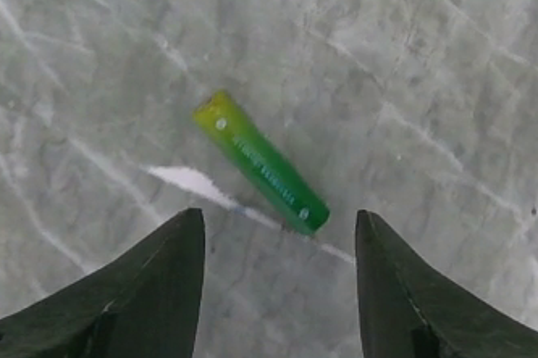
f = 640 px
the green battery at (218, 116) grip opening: 1.0 centimeters
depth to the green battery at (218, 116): 15.7 centimeters
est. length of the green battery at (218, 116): 4.3 centimeters
